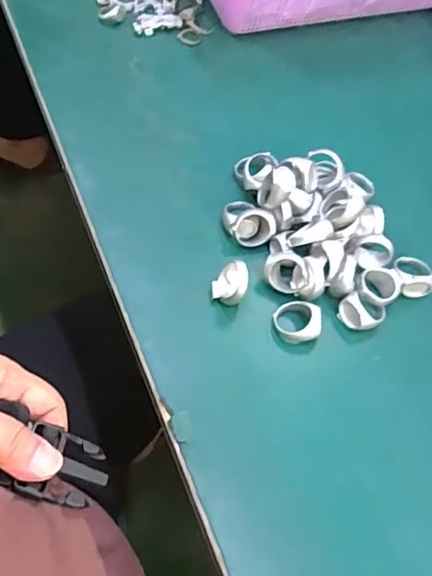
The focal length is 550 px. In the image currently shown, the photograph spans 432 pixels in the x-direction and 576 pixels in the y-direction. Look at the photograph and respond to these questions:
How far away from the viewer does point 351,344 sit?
0.335m

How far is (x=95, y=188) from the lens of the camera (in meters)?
0.378

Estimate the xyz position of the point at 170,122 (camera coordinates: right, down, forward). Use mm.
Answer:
(-36, -126, 419)

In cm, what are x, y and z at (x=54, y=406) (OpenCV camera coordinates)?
(-8.8, 6.5, 29.8)

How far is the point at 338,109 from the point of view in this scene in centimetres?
44.2

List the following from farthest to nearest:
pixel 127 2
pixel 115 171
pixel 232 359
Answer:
pixel 127 2, pixel 115 171, pixel 232 359

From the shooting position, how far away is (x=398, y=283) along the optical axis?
0.343 metres

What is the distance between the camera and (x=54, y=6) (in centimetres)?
46.8

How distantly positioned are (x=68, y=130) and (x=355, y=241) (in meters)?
0.226

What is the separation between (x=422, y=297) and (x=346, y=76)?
208 mm

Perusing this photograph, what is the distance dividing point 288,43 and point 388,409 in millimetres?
321

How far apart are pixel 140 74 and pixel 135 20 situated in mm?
62

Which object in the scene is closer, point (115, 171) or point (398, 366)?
point (398, 366)

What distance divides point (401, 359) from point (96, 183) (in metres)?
0.228

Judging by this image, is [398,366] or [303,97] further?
[303,97]

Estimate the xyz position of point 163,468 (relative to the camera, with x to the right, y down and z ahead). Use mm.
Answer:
(-83, 282, 868)

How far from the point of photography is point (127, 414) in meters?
0.595

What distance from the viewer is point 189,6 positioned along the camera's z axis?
0.485 m

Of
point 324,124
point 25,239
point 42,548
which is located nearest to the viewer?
point 42,548

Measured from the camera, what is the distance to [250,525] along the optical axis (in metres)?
0.277

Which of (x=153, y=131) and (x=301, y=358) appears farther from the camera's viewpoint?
(x=153, y=131)

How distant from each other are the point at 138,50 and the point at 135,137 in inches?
3.82

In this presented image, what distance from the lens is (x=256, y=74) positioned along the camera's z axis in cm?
45.3
